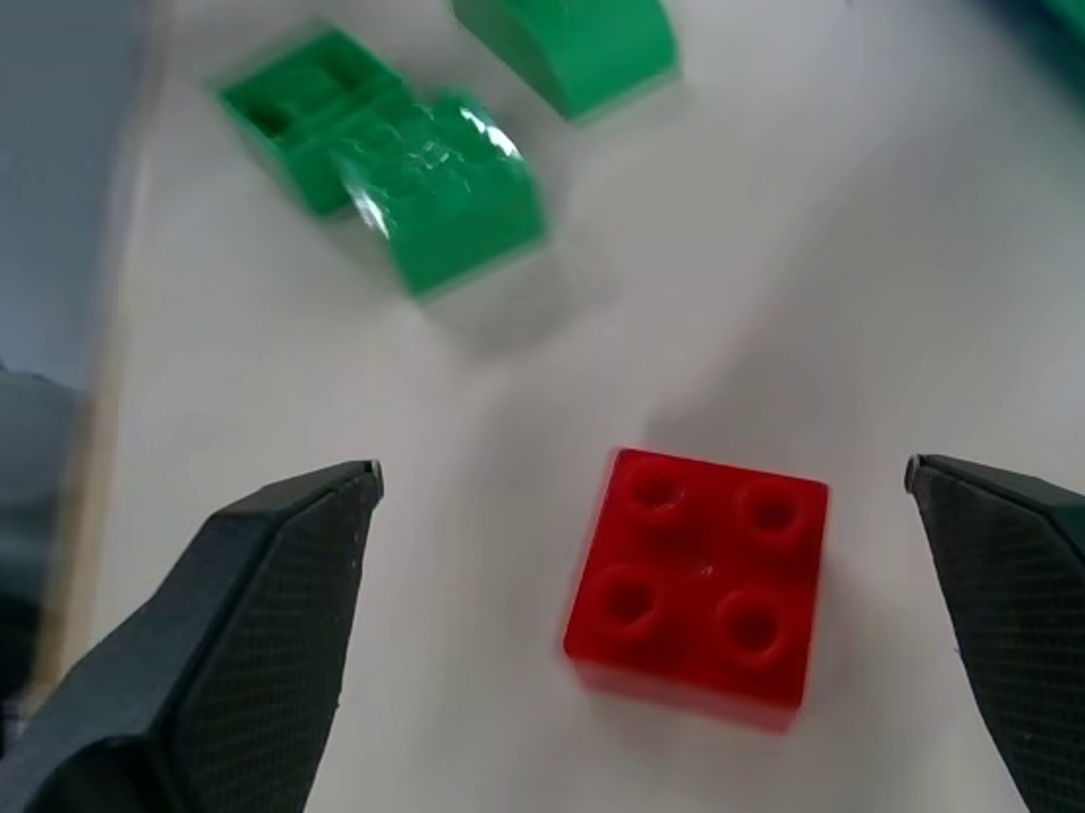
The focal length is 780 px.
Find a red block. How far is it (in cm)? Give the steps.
Pixel: (705, 579)
Opposite edges: (674, 703), (732, 468)
Size in the image = sqrt((732 - 674)^2 + (703 - 468)^2) = 242 px
Real size ≈ 3.2 cm
Distance = focal length * real size / size in the image = 780 * 3.2 / 242 = 10.3 cm
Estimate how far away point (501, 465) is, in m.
0.132
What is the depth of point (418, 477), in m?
0.132
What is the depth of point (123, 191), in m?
0.176
